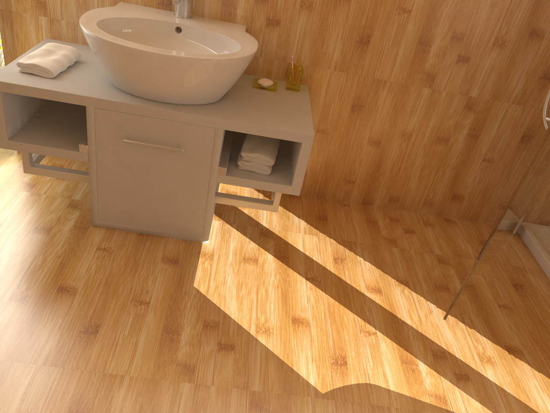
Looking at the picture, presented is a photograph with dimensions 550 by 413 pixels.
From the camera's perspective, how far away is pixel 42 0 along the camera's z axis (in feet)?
6.34

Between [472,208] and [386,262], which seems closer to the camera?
[386,262]

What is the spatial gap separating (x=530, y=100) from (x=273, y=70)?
3.84ft

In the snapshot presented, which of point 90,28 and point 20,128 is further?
point 20,128

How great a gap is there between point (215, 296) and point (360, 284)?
0.61 metres

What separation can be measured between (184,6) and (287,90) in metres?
0.53

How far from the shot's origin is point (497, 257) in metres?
2.31

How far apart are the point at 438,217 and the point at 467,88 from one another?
2.29ft

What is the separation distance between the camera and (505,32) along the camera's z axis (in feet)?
6.52

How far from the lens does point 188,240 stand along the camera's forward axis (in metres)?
2.00

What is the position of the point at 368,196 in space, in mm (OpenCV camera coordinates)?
(483, -54, 2456)

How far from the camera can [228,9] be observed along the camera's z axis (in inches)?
76.7

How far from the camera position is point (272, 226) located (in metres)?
2.19

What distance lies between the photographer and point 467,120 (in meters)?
2.21

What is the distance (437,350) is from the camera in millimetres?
1750

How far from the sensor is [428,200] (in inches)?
97.2

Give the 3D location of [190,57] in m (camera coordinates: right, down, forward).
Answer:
(-0.27, -0.48, 1.54)

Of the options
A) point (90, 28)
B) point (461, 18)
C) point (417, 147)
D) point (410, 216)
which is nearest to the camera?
point (90, 28)

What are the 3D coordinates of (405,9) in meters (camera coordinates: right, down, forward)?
(0.53, -0.80, 1.94)

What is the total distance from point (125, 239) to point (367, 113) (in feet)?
3.94

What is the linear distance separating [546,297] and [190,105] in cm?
175

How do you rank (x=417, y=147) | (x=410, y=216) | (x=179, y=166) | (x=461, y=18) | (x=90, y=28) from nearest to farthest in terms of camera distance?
(x=90, y=28) < (x=179, y=166) < (x=461, y=18) < (x=417, y=147) < (x=410, y=216)

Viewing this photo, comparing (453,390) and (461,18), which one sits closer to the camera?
(453,390)
